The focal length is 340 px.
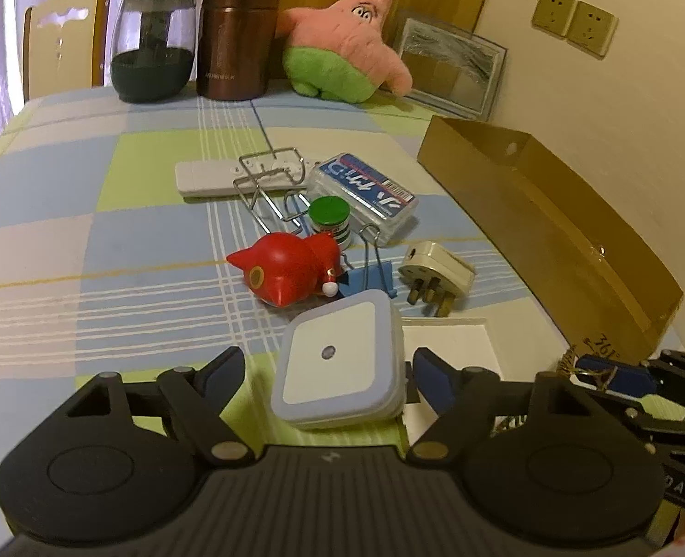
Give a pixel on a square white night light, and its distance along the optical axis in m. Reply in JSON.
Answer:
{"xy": [340, 368], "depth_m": 0.149}

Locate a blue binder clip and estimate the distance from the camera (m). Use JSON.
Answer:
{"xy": [372, 276], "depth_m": 0.228}

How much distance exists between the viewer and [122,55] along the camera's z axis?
1.029 ft

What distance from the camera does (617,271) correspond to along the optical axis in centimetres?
35.2

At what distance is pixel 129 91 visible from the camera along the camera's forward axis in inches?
13.59

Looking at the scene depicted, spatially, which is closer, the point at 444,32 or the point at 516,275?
the point at 516,275

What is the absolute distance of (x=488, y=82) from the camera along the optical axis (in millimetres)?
524

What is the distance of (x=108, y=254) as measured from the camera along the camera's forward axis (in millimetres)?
204

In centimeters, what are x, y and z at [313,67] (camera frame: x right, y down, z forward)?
(-3.9, -29.9, 42.2)

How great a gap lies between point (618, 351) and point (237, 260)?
11.42 inches

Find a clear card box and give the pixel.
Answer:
(368, 191)

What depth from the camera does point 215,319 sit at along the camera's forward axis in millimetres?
196

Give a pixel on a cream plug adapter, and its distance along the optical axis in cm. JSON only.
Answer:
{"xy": [437, 271], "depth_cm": 21.3}

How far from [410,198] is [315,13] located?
1.182 feet

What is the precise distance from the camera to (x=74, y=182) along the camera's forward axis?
0.240 m

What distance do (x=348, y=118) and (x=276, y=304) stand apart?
36.1cm

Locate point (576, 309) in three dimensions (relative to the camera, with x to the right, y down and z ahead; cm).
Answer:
(19.6, 2.7, 23.8)

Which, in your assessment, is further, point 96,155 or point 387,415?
point 96,155

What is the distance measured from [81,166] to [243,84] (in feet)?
0.823

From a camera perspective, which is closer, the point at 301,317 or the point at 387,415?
the point at 387,415

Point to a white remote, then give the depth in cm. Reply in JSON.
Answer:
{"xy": [216, 179], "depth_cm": 26.4}

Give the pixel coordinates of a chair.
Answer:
[64,37]

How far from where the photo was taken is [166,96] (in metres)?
0.382
